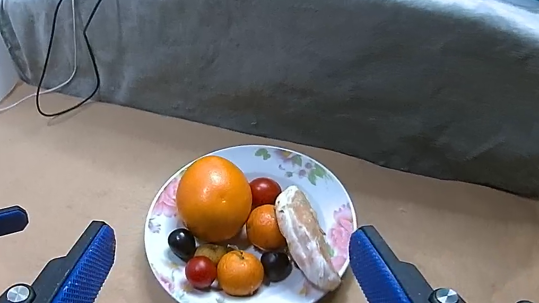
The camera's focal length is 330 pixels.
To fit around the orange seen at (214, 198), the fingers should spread 6.8 cm.
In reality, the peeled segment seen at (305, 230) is 2.8 cm wide.
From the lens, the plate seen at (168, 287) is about 22.4 cm away.
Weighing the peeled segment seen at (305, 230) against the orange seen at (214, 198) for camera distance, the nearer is the peeled segment.
